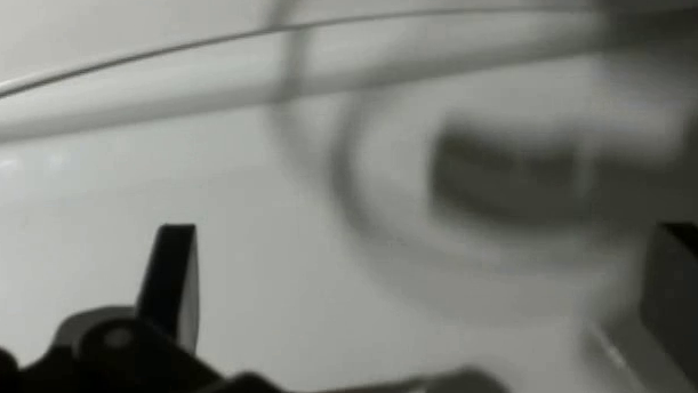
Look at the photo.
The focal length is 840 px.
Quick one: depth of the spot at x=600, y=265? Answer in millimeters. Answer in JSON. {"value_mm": 445}
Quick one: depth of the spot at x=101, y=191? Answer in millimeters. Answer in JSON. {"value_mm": 386}
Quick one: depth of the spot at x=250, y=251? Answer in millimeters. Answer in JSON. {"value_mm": 410}
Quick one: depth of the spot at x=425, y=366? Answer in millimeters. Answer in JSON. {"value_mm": 453}
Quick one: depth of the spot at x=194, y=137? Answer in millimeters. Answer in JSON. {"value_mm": 383}
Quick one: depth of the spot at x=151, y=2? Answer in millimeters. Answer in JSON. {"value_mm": 362}
